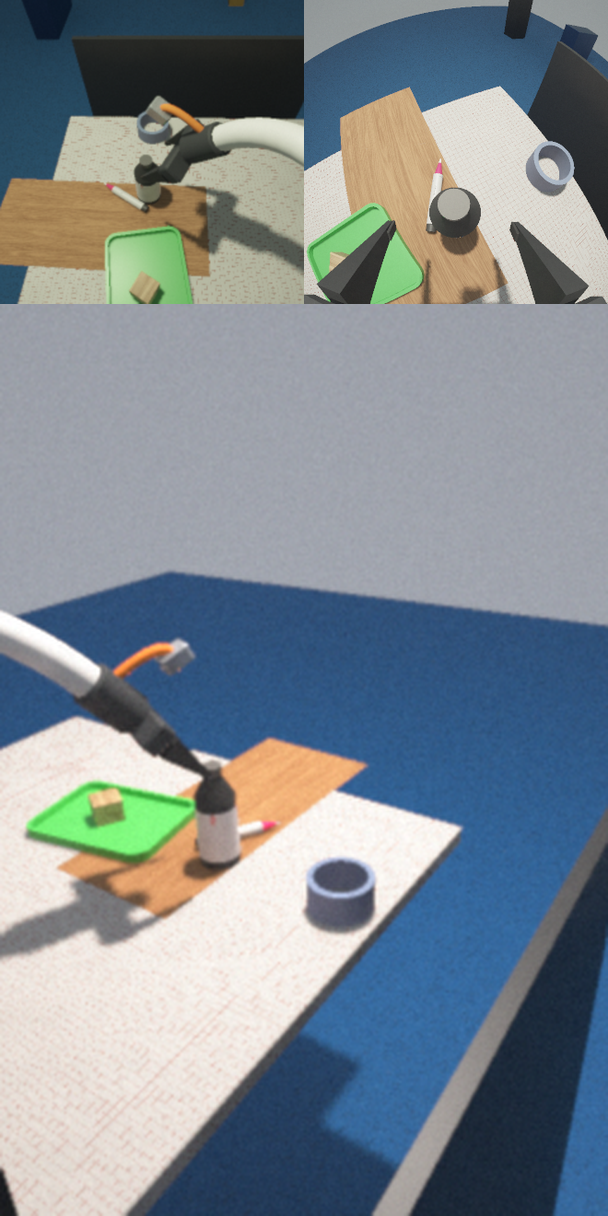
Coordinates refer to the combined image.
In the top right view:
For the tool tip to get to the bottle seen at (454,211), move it 0.1 cm to the right, 0.4 cm up and 2.0 cm forward.
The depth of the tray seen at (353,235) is 27.5 cm.
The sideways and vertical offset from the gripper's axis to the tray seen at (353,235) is 20.4 cm to the left and 13.2 cm down.
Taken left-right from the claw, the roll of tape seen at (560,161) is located 23.3 cm to the right.
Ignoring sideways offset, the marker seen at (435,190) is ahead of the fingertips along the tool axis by 16.8 cm.
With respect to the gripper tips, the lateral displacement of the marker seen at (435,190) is 3.4 cm to the left.
